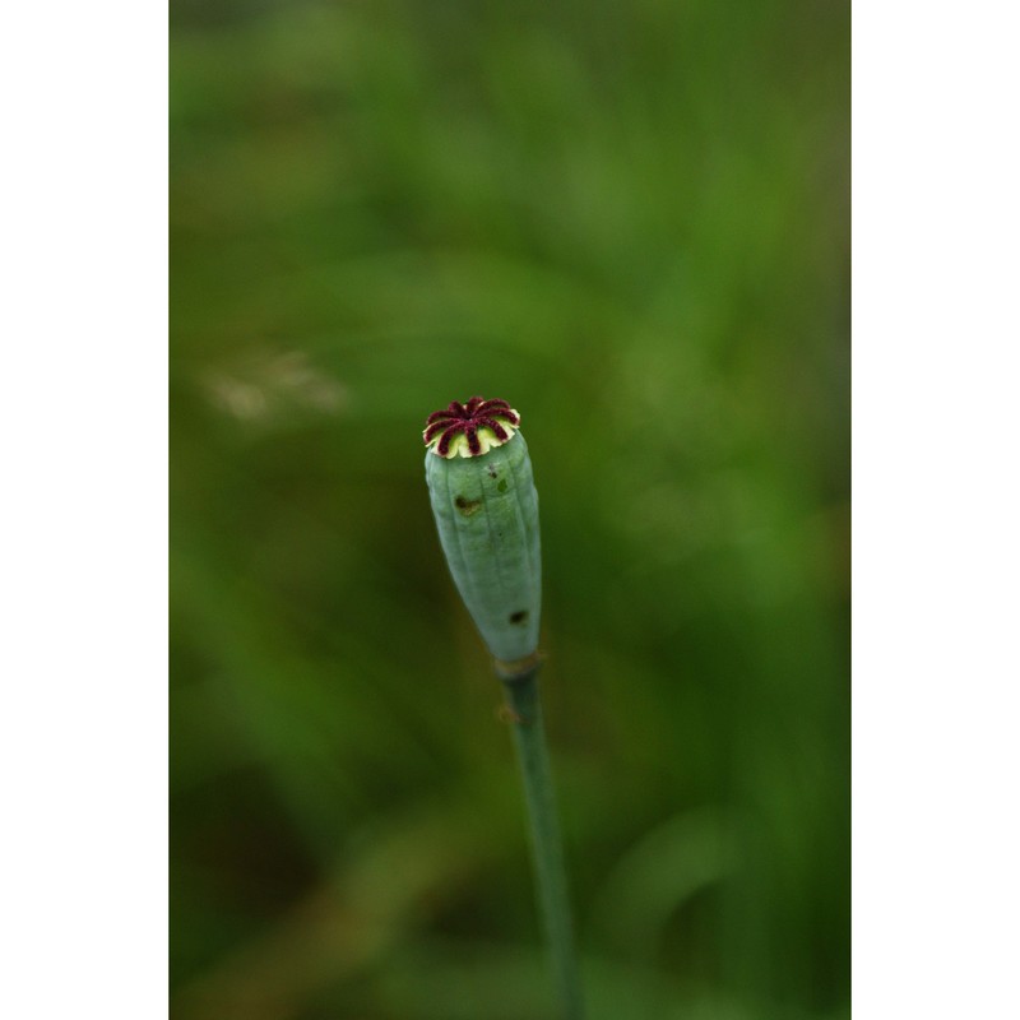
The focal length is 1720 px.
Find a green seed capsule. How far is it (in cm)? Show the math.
Location: (487, 519)
Opposite edges: (467, 402), (515, 662)
Size in the image = √((515 − 467)² + (662 − 402)²) = 264 px
Real size ≈ 2.1 cm
Depth = focal length × real size / size in the image = 1720 × 2.1 / 264 = 13.7 cm
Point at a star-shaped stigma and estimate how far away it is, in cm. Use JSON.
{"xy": [471, 427], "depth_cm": 13.0}
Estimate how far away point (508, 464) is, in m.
0.13
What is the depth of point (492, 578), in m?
0.14
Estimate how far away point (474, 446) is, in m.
0.13
